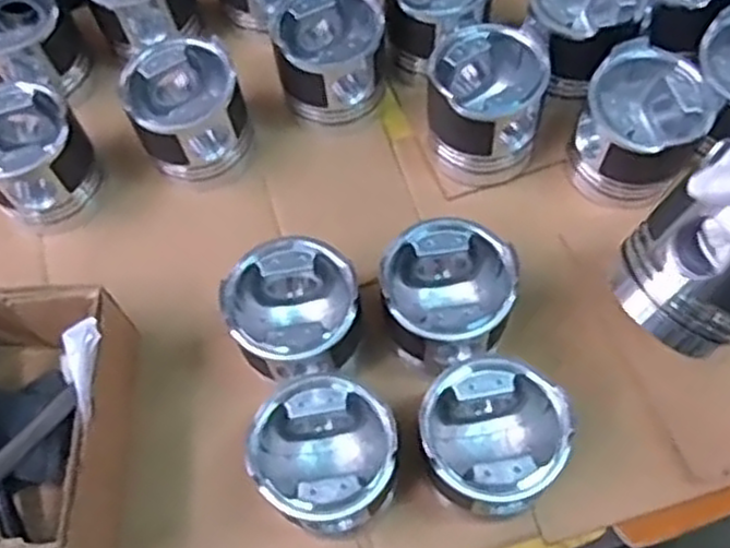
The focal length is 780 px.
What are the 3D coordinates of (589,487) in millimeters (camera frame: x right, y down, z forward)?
(170, 162, 590)

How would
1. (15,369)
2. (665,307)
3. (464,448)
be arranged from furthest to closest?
(15,369)
(464,448)
(665,307)

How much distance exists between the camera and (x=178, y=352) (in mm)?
642

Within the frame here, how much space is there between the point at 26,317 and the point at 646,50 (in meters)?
0.534

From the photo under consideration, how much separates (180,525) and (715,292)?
41.3 cm

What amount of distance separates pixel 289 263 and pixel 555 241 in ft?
0.789

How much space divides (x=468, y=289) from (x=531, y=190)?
13.8 centimetres

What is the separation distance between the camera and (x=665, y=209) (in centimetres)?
51.2

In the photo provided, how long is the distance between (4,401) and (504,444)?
0.388 metres

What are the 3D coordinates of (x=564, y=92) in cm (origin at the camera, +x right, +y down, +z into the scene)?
(18.2, -16.6, 71.6)

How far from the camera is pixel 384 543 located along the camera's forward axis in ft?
1.904

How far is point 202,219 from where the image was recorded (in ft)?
2.303

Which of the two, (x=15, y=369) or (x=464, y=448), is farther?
(x=15, y=369)

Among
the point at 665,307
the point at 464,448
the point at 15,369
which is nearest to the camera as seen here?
the point at 665,307

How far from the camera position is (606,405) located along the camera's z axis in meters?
0.612

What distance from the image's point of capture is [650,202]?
2.191ft

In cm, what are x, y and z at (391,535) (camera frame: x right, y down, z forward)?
(2.0, 19.7, 58.4)

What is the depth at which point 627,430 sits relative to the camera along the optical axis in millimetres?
603

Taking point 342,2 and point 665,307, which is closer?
point 665,307

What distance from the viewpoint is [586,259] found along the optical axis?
0.667m

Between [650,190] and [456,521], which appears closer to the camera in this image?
[456,521]

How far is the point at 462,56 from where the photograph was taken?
2.163 feet

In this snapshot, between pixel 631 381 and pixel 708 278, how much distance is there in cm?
16.0
